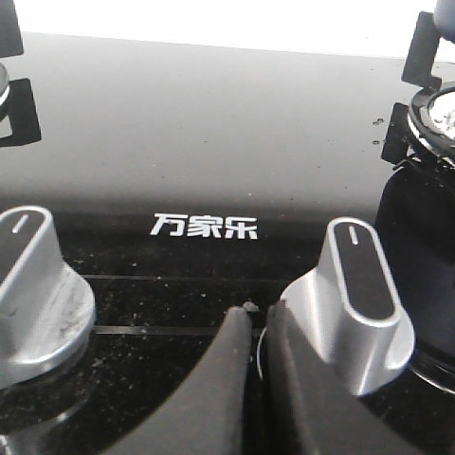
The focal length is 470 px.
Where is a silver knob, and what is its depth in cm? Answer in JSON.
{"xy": [25, 307], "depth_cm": 13.3}
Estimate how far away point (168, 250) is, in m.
0.20
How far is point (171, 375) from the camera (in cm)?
15.2
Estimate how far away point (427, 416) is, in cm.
14.7
